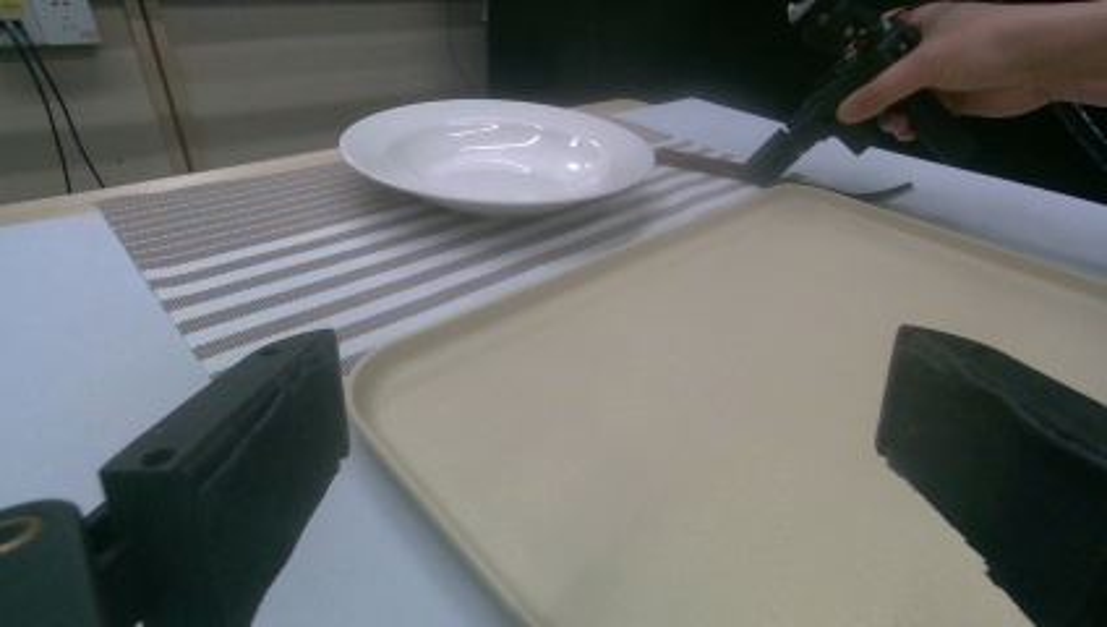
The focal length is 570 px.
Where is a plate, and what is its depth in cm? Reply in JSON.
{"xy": [497, 150], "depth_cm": 45.0}
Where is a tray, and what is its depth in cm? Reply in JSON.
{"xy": [732, 393], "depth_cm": 24.0}
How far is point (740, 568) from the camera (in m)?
0.172
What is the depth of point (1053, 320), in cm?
30.6
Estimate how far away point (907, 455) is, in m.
0.085
